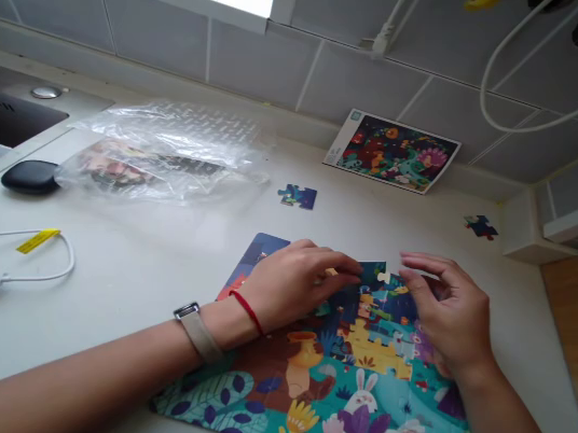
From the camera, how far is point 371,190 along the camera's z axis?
53.2 centimetres

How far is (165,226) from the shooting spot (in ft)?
1.376

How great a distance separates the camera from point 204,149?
16.49 inches

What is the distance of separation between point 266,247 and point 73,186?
0.253 meters

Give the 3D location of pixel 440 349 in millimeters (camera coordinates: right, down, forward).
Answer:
(146, 166, 333)

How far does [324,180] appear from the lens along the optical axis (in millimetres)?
517

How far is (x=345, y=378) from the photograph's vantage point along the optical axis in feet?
1.150

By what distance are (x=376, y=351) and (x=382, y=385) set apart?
0.122 feet

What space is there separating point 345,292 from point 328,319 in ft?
0.146

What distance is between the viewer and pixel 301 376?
1.134 feet

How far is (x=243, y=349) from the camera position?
35.4cm

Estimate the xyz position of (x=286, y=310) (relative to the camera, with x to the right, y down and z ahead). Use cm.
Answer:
(0.0, 11.2, 32.2)

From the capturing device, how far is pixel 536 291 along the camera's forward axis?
18.54 inches

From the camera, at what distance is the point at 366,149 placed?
1.640 ft

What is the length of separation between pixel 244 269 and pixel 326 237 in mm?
118

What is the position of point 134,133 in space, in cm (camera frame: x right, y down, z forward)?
(-19.2, -13.9, 42.0)
